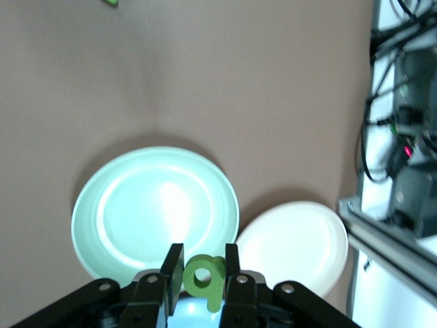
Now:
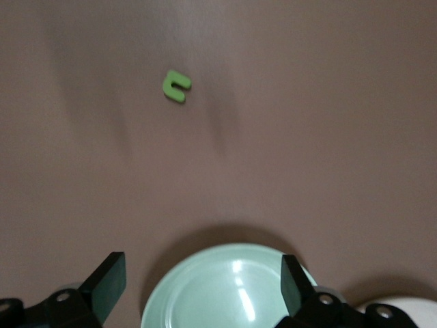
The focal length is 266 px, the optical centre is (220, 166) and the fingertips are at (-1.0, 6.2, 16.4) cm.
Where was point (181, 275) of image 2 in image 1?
[112, 174]
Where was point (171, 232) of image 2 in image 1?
[103, 134]
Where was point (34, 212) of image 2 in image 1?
out of view
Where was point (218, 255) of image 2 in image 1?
[147, 157]
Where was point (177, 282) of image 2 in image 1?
[109, 181]
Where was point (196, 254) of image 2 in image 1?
[127, 154]
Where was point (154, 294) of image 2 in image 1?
[86, 187]
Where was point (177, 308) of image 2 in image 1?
[109, 206]
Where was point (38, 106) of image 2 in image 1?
out of view
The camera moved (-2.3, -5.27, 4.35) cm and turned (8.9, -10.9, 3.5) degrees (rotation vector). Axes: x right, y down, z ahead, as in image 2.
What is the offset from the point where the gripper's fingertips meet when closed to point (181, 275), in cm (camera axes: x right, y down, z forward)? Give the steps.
In image 1: (112, 174)
Lens distortion: small
With the camera's turn undone = (112, 174) rotated by (-8.9, 10.9, -3.5) degrees = (168, 219)
Shift in y = 219 - 275 = -56 px
Pixels from centre = 219 - 166 = 53 px
Depth = (focal length · move down - pixels from centre · move ahead) / shift = (266 · (-5.27) - 53 · 4.35) / (-56) = (-1401.82 - 230.55) / (-56) = -1632.37 / (-56) = 29.1 cm
Right of the camera = (x - centre x) · depth / focal length = (181 - 220) · 29.1 / 266 = -4.3 cm
Down from the camera = (y - centre y) · depth / focal length = (275 - 166) · 29.1 / 266 = 11.9 cm
Offset = (right, down, depth) - fingertips = (-4.3, 11.9, 29.1) - (-1.0, 6.2, 16.4) = (-3.3, 5.7, 12.7) cm
Between the fingers? no
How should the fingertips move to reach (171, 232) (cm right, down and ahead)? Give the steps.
In image 1: (103, 134)
Lens distortion: small
With the camera's turn undone = (103, 134) rotated by (-8.9, 10.9, -3.5) degrees = (159, 181)
Shift in y = 181 - 232 = -51 px
Pixels from centre = 181 - 166 = 15 px
Depth = (focal length · move down - pixels from centre · move ahead) / shift = (266 · (-5.27) - 15 · 4.35) / (-51) = (-1401.82 - 65.25) / (-51) = -1467.07 / (-51) = 28.8 cm
Right of the camera = (x - centre x) · depth / focal length = (171 - 220) · 28.8 / 266 = -5.3 cm
Down from the camera = (y - centre y) · depth / focal length = (232 - 166) · 28.8 / 266 = 7.1 cm
Offset = (right, down, depth) - fingertips = (-5.3, 7.1, 28.8) - (-1.0, 6.2, 16.4) = (-4.3, 0.9, 12.4) cm
Between the fingers? no
